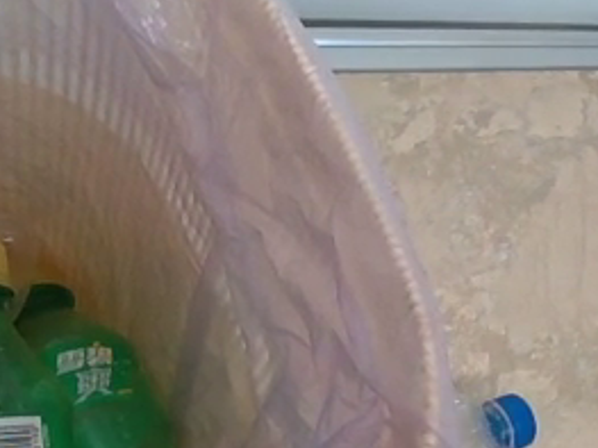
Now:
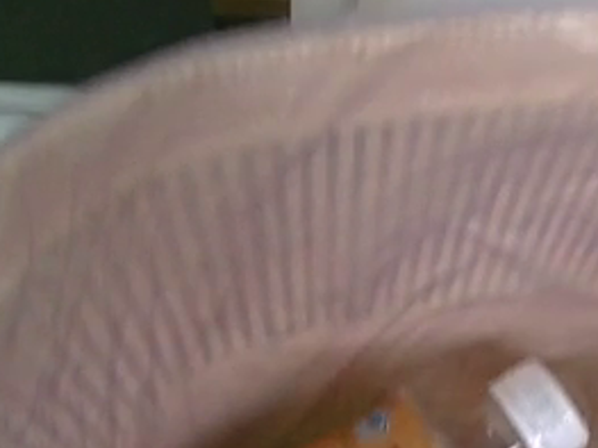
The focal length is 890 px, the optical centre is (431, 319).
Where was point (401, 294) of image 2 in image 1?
out of view
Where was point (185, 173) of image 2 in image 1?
out of view
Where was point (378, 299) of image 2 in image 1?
out of view
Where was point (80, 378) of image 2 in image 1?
out of view
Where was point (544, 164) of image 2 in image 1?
out of view
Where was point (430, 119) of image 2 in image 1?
out of view
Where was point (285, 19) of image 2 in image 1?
out of view
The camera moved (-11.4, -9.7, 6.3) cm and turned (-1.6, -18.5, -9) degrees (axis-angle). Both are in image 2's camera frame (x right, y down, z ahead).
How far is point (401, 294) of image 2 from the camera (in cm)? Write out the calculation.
In image 1: out of view, so can't triangulate
Depth ≈ 23.1 cm
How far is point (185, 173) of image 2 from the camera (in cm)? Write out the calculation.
In image 1: out of view, so can't triangulate
Depth ≈ 16.1 cm
